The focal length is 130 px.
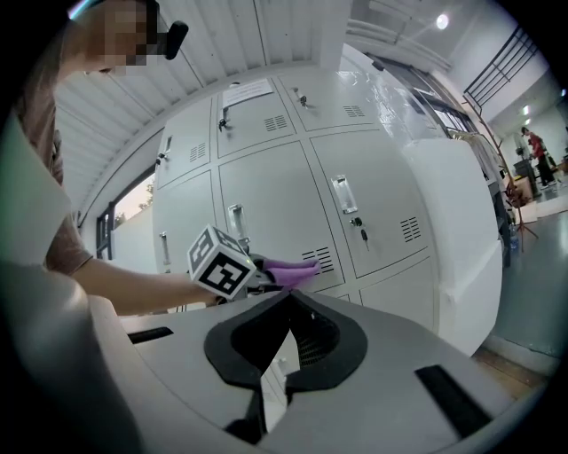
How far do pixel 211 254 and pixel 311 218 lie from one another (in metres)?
0.24

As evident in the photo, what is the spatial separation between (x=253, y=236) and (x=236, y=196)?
12.1 centimetres

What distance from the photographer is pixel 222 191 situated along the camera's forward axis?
0.35 meters

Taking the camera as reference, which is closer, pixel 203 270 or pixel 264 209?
pixel 203 270

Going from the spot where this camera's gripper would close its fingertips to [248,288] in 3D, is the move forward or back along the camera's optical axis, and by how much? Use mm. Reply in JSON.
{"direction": "forward", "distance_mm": 99}

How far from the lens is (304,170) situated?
348 mm

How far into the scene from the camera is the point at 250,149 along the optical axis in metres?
0.37

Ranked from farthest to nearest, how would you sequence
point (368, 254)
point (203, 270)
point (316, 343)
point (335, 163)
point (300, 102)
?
1. point (300, 102)
2. point (335, 163)
3. point (368, 254)
4. point (203, 270)
5. point (316, 343)

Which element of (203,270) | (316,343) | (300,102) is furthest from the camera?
(300,102)

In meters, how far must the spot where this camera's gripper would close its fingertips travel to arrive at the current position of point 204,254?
0.11

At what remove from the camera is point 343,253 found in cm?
31.2

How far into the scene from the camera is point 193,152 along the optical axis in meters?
0.39

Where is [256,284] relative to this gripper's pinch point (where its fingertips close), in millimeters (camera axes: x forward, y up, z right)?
(96, -43, -44)

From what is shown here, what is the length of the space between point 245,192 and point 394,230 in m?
0.42

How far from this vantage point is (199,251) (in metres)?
0.16

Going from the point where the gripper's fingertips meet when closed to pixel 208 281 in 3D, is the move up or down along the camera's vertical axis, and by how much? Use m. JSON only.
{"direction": "down", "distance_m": 0.020}

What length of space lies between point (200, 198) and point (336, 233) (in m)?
0.40

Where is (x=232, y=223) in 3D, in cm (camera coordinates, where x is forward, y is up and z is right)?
(34.0, 0.2, -14.7)

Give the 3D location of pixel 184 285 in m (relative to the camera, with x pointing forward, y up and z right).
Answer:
(0.168, -0.096, -0.163)

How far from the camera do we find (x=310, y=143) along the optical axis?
0.36 metres

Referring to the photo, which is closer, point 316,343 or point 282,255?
point 316,343

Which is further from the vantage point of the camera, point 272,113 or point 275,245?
point 272,113

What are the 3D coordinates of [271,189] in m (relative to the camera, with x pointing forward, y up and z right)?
(0.346, 0.094, -0.046)

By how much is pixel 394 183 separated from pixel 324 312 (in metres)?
0.42

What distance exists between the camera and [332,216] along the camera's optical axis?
0.33 m

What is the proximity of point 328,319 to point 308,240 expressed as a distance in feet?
0.85

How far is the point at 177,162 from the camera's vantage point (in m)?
0.39
